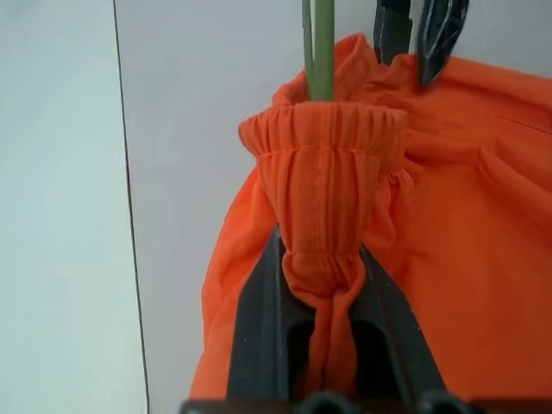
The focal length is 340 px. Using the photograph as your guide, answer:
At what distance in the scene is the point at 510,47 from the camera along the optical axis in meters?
0.219

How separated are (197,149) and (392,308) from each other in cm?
26.2

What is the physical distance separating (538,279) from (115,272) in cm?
29.2

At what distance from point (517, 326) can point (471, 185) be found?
7.3 centimetres

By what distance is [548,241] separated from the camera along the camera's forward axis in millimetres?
164

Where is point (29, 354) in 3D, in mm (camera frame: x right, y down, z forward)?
(-216, 129, 297)

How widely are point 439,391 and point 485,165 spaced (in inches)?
6.34

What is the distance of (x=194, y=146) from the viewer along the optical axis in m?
0.301

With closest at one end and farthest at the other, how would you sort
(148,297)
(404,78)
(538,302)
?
(538,302)
(404,78)
(148,297)

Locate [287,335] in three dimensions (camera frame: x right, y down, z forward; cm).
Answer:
(0.2, 2.1, 5.8)

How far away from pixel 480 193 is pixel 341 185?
0.503ft

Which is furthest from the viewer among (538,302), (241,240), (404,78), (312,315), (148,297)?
(148,297)

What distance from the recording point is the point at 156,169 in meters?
0.310

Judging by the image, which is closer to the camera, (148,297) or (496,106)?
(496,106)

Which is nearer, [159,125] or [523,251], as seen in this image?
[523,251]

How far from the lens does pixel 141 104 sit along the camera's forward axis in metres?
0.348

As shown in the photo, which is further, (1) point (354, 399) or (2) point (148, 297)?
(2) point (148, 297)

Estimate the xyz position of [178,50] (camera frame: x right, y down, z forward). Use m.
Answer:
(-0.102, -0.166, 0.355)

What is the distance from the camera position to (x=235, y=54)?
31.9 cm

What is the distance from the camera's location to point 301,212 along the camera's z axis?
0.204ft

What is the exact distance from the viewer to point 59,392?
0.272 meters

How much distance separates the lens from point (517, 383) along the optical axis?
150 millimetres

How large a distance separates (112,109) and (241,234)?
318 mm
